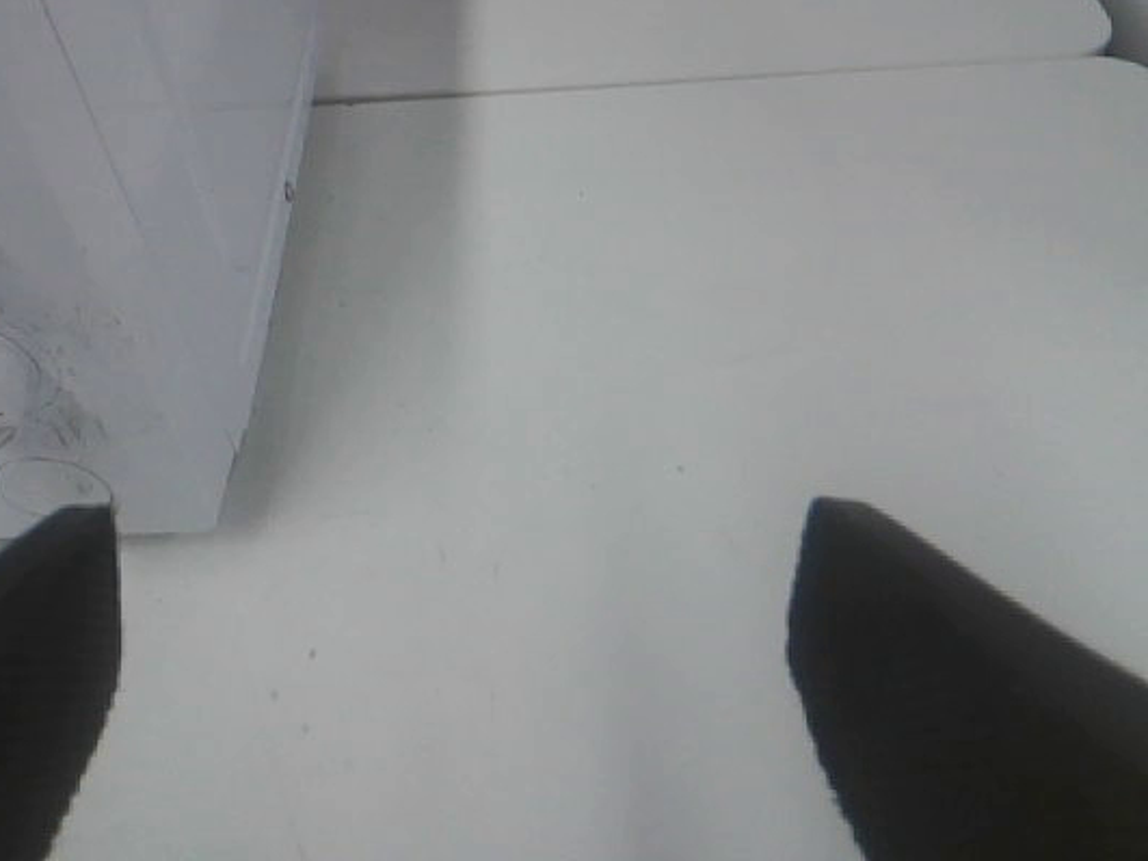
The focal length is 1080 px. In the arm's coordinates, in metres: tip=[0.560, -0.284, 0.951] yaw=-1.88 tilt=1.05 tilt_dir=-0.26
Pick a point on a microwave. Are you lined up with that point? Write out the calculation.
Microwave: at (39, 29)
Spot straight below the gripper: below the picture
Gap right in the picture ≈ -0.094 m
Gap up in the picture ≈ 0.150 m
Picture right, in the arm's axes = (cos(yaw), sin(yaw)) = (cos(-1.88), sin(-1.88)) = (-0.304, -0.953)
Picture up, in the arm's axes = (-sin(yaw), cos(yaw)) = (0.953, -0.304)
Move = gap right × picture right + gap up × picture up = -0.094 × (-0.304, -0.953) + 0.150 × (0.953, -0.304) = (0.172, 0.044) m
Goal = tip + move = (0.560, -0.284) + (0.172, 0.044) = (0.732, -0.240) m
Distance to move = √(0.172² + 0.044²) = 0.178 m
Lined up (within 0.02 m)? 0.178 ≥ 0.02, so no
